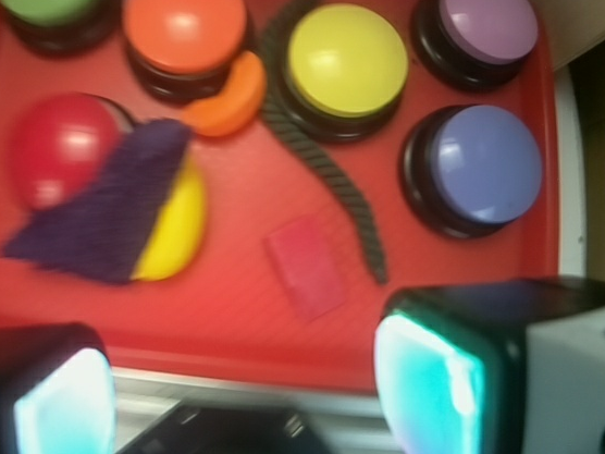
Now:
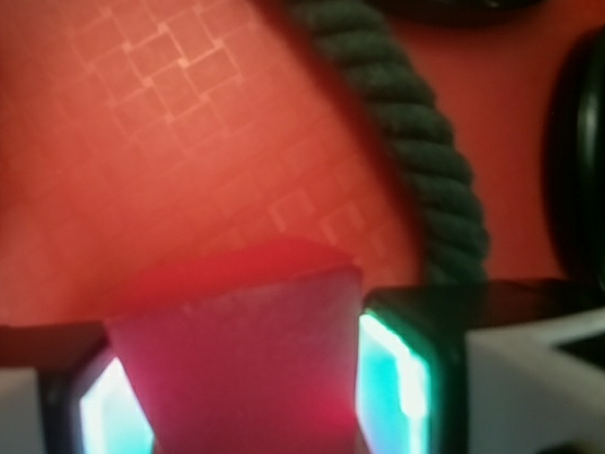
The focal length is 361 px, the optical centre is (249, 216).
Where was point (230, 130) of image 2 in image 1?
[282, 192]
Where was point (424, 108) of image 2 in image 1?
[342, 177]
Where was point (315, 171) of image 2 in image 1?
[312, 201]
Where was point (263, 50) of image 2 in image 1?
[289, 165]
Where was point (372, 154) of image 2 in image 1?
[331, 192]
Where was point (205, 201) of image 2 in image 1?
[278, 216]
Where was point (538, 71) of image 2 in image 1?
[392, 148]
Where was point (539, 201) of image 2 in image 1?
[400, 197]
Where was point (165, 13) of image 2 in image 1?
[256, 159]
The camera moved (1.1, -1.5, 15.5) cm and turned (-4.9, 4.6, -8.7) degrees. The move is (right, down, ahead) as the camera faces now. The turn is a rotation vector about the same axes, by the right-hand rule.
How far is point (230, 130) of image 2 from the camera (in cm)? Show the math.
Match in image 1: (282, 192)
Lens distortion: small
With the camera's turn undone = (282, 192) rotated by (4.9, -4.6, 8.7) degrees = (259, 164)
Disparity in y = 164 − 130 = 34 px
Pixels from centre = 164 − 216 = -52 px
Depth = (focal length × move down − pixels from centre × move ahead) ÷ disparity = (361 × (-1.5) − (-52) × 15.5) ÷ 34 = (-541.5 − (-806)) ÷ 34 = 264.5 ÷ 34 = 7.8 cm
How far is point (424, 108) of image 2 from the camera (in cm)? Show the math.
Match in image 1: (342, 177)
Lens distortion: small
With the camera's turn undone = (342, 177) rotated by (4.9, -4.6, 8.7) degrees = (320, 159)
Disparity in x = 320 − 424 = -104 px
Pixels from centre = 320 − 249 = 71 px
Depth = (focal length × move right − pixels from centre × move ahead) ÷ disparity = (361 × 1.1 − 71 × 15.5) ÷ (-104) = (397.1 − 1100.5) ÷ (-104) = -703.4 ÷ (-104) = 6.8 cm
